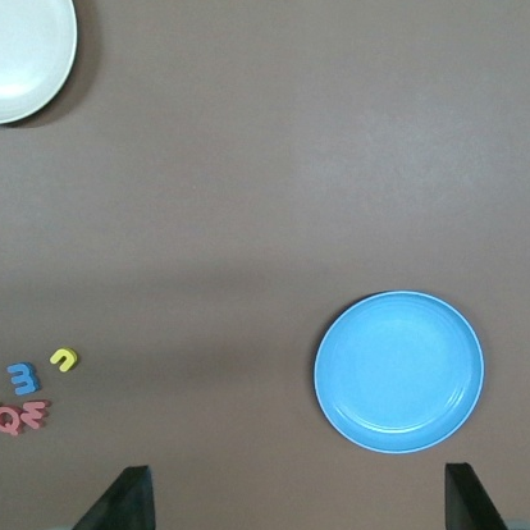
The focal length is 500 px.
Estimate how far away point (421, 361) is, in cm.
59.2
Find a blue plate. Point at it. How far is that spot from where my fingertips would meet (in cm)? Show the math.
Where the fingertips would meet: at (300, 471), depth ~ 16.4 cm
Blue plate: at (400, 360), depth ~ 59.1 cm
Ahead = object depth - fingertip depth = 59.1 - 16.4 = 42.7 cm
Right of the fingertips ~ 9.0 cm
Down from the fingertips ~ 2.3 cm
Straight-line distance = sqrt(ahead**2 + right**2 + down**2) = sqrt(42.7**2 + 9.0**2 + 2.3**2) = 43.7 cm
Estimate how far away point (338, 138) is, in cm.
55.2
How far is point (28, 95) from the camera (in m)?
0.525
